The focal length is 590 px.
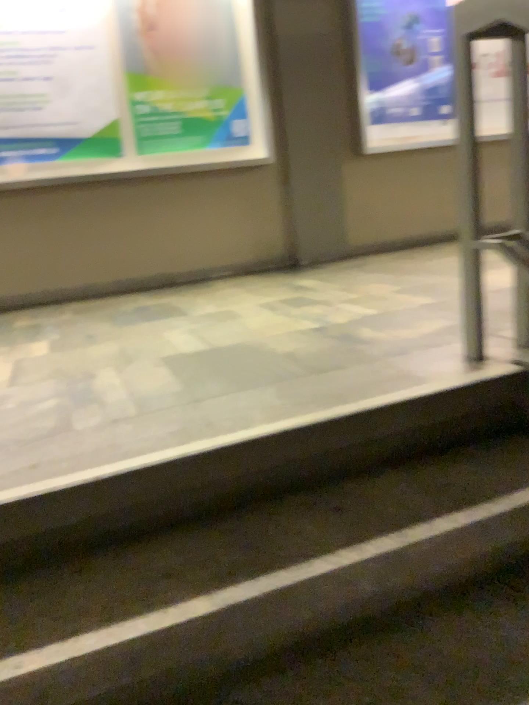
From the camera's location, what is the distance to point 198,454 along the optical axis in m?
1.22

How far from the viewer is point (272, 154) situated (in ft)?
14.2

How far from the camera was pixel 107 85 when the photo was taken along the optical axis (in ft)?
12.8

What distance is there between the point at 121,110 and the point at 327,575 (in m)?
3.65

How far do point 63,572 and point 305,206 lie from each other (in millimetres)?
3744

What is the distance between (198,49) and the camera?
4039 mm

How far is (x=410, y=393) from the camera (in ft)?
4.50

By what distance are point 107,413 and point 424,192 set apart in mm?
3904

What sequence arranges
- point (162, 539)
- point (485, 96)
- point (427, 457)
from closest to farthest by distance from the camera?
point (162, 539) < point (427, 457) < point (485, 96)

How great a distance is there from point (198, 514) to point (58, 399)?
667 millimetres

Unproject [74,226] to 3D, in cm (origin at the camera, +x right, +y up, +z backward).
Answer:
(-128, 81, -402)

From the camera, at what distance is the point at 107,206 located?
4.06 m

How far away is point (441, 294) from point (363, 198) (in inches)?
87.8

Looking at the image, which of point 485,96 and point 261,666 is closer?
point 261,666

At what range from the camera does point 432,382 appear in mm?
1446

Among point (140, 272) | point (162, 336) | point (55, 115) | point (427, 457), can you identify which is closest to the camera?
point (427, 457)

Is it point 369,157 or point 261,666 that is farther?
point 369,157

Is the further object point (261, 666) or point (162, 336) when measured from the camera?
point (162, 336)

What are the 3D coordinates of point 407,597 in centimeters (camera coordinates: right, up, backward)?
(28, -50, -117)

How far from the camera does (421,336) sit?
193 cm

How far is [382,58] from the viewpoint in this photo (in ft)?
14.8

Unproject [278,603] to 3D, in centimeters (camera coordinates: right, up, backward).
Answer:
(3, -46, -104)

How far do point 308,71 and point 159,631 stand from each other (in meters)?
4.18
